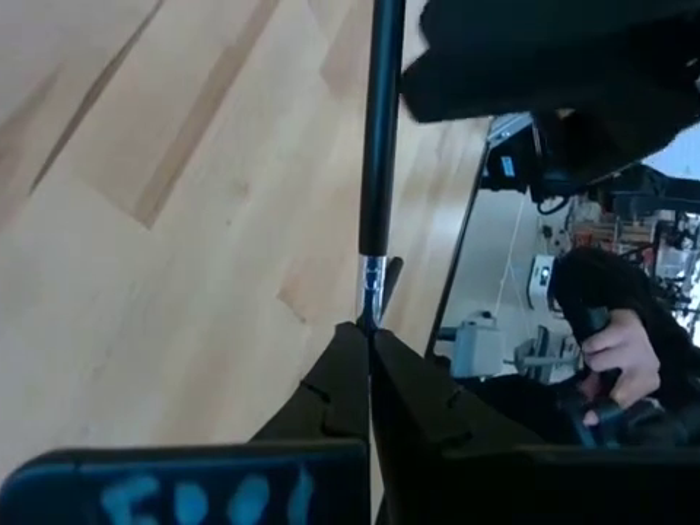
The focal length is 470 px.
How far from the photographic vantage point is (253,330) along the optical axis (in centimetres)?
22.9

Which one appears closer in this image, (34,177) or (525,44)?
(525,44)

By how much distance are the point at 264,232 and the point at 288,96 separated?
72 millimetres

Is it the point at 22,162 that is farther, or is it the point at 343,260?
the point at 343,260

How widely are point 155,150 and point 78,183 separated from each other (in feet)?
0.112

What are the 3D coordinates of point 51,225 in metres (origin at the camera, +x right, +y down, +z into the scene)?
(-0.095, -0.012, 0.145)

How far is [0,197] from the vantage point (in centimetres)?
13.3

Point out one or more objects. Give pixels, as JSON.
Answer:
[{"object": "thin brush", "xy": [379, 133]}]

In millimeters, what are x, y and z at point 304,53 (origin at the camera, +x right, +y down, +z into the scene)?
(-25, -112, 252)

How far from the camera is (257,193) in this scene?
23.0 centimetres

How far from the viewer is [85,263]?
0.510 ft

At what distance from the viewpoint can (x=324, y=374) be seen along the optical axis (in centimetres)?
8.0

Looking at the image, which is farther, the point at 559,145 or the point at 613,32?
the point at 559,145

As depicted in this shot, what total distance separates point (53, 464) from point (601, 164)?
167 mm

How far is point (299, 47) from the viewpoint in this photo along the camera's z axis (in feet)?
0.816

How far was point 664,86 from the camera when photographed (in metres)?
0.114

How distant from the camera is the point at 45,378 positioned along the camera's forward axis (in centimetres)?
14.4

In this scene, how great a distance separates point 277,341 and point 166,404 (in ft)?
0.241
